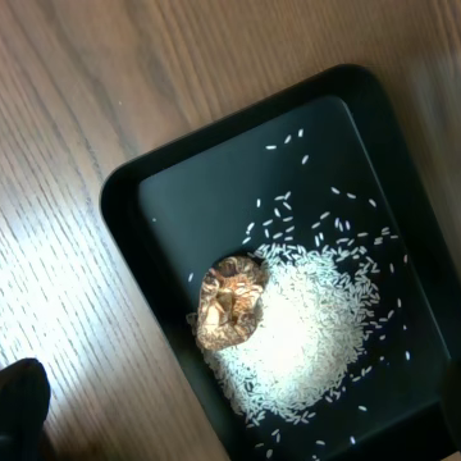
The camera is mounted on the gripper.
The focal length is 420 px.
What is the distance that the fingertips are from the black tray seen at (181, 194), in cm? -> 20.2 centimetres.
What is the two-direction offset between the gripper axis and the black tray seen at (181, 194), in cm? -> Left by 4.3 centimetres and down by 3.0 centimetres.
